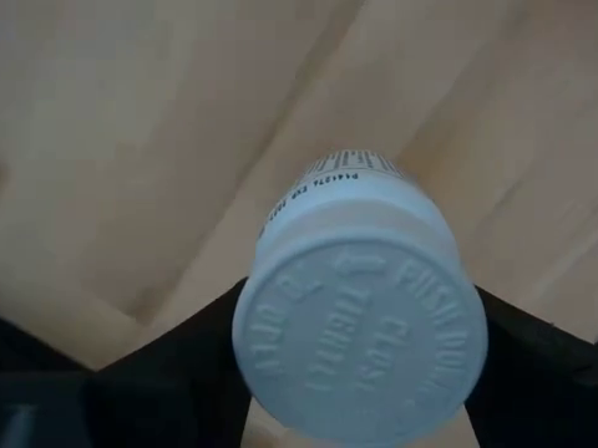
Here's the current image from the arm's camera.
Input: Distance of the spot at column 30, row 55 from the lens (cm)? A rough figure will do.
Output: 18 cm.
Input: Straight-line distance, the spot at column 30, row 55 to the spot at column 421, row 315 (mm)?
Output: 197 mm.
